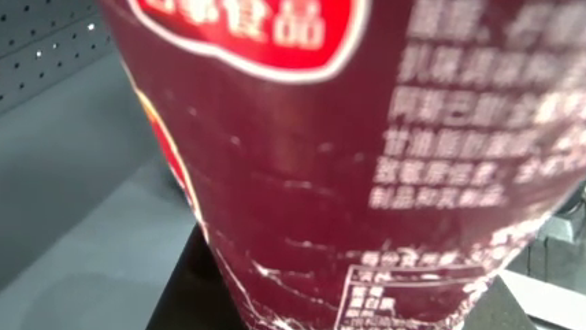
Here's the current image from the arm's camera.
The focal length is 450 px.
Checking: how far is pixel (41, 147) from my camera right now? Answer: The depth is 38.5 centimeters.
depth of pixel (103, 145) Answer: Around 40.8 centimeters.
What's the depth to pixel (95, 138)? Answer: It's roughly 41.1 centimeters from the lens.
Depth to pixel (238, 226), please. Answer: 5.1 centimeters.
